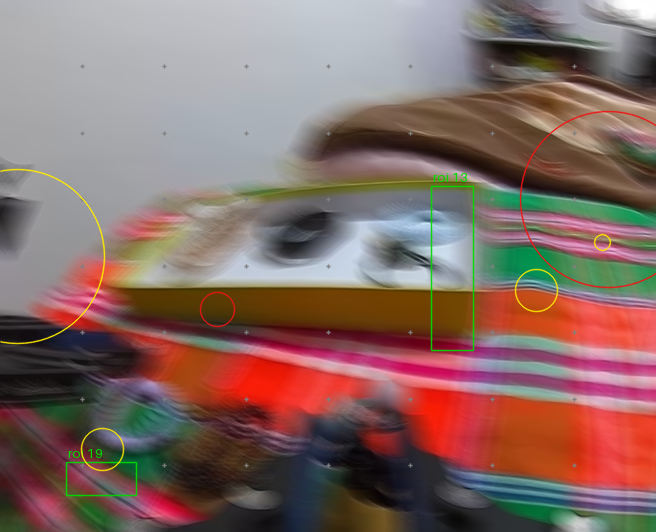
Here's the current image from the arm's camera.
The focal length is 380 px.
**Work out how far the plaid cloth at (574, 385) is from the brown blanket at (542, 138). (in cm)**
Just about 52.7 cm.

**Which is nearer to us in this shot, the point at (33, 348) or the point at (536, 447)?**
That's the point at (536, 447).

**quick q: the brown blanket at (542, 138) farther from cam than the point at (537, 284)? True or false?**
True

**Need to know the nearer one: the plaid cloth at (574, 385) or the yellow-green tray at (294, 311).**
Pretty sure it's the plaid cloth.

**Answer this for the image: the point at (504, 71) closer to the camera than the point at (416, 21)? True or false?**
False

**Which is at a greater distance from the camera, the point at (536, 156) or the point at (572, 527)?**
The point at (536, 156) is farther.

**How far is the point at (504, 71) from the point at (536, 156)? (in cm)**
It's about 192.3 cm.

